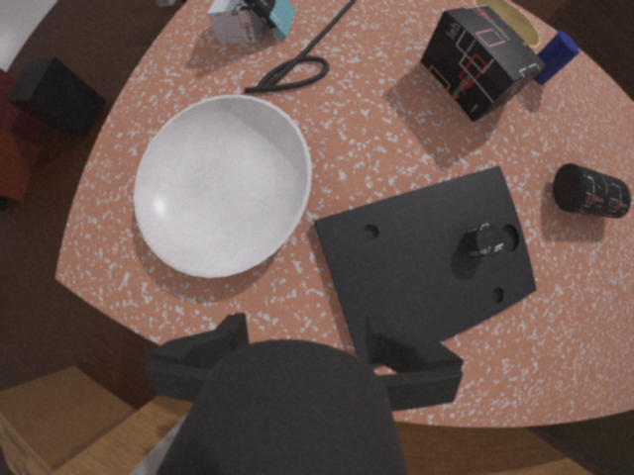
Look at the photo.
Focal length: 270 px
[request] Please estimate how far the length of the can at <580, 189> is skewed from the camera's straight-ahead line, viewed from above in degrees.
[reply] Approx. 88 deg
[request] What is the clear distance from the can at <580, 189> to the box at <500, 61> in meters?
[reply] Approx. 0.094 m
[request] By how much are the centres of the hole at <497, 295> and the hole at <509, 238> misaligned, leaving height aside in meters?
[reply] Approx. 0.055 m
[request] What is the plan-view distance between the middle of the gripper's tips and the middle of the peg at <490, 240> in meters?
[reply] Approx. 0.153 m
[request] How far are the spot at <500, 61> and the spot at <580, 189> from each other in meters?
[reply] Approx. 0.150 m
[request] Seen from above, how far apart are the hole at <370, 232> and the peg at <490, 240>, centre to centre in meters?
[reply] Approx. 0.097 m
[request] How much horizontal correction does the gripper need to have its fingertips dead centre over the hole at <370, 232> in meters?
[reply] Approx. 0.075 m
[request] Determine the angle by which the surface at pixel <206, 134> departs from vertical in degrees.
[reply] Approx. 60 deg
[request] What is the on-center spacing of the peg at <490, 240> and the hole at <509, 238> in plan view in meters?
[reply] Approx. 0.042 m
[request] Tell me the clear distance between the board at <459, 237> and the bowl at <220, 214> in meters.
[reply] Approx. 0.018 m
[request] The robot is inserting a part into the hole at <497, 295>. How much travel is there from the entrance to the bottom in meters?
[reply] Approx. 0.005 m
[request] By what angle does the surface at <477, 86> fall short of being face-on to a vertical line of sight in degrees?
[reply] Approx. 90 deg
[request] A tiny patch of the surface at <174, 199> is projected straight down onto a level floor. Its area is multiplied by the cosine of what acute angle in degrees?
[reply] Approx. 22 deg
